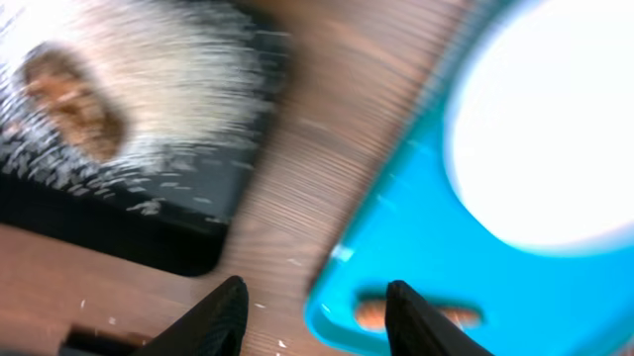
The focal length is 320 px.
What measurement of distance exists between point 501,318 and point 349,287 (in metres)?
0.156

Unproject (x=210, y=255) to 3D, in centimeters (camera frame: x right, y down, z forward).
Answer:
(-8.2, 5.9, 24.6)

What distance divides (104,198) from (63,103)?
0.080 m

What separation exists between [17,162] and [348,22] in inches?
9.72

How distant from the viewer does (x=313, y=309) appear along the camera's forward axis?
30.1 cm

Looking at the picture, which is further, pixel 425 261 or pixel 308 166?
pixel 425 261

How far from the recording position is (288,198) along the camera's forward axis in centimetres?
24.3

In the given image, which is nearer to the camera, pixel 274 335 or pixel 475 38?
pixel 475 38

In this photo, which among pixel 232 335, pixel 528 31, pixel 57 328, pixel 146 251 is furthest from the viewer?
pixel 57 328

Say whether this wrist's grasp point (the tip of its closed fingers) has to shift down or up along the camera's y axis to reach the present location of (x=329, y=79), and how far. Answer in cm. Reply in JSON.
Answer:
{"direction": "up", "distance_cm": 9.6}

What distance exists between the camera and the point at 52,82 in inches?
7.19

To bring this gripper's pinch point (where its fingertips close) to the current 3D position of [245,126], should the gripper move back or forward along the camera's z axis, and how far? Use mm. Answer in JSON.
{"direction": "forward", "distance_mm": 118}

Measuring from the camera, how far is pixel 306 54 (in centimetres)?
19.3

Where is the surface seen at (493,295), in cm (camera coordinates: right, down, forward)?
(16.1, 10.7, 29.2)

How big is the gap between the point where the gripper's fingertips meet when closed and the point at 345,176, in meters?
0.145

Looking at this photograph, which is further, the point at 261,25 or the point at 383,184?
the point at 383,184

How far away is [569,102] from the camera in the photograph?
0.662 feet

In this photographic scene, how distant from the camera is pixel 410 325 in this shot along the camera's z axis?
73 millimetres

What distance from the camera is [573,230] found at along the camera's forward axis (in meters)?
0.251

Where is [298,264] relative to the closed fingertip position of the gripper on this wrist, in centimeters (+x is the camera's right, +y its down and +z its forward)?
(-1.6, 4.0, 18.1)

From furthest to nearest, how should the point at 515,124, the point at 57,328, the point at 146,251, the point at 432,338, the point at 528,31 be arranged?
the point at 57,328
the point at 146,251
the point at 515,124
the point at 528,31
the point at 432,338

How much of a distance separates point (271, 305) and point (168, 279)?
96mm

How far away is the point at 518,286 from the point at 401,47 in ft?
0.779

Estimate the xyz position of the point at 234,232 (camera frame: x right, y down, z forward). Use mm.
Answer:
(-67, 44, 259)

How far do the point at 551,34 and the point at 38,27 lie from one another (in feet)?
0.960

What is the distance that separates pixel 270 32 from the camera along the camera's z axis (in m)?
0.186

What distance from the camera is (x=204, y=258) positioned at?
0.243 metres
